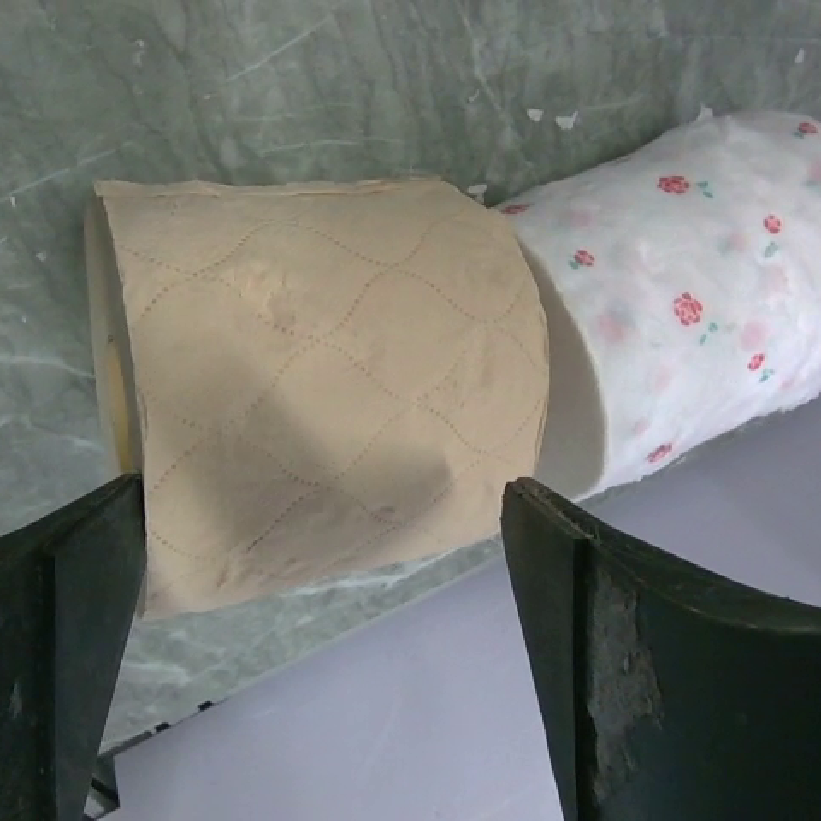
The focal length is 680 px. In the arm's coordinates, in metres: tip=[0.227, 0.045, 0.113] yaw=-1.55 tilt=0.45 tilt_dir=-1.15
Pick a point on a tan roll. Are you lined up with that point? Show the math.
Tan roll: pixel (324, 360)
Spot straight below the gripper: (332, 469)
Error right in the picture ≈ 0.003 m
Error up in the picture ≈ 0.021 m
Picture right, in the arm's axes = (cos(yaw), sin(yaw)) = (cos(-1.55), sin(-1.55)) = (0.021, -1.000)
Picture up, in the arm's axes = (-sin(yaw), cos(yaw)) = (1.000, 0.021)
Move = error right × picture right + error up × picture up = 0.003 × (0.021, -1.000) + 0.021 × (1.000, 0.021) = (0.021, -0.003) m
Goal = tip + move = (0.227, 0.045) + (0.021, -0.003) = (0.248, 0.042) m
Length of the move = √(0.021² + (-0.003)²) = 0.021 m
Lined up (within 0.02 m)? 0.021 ≥ 0.02, so no
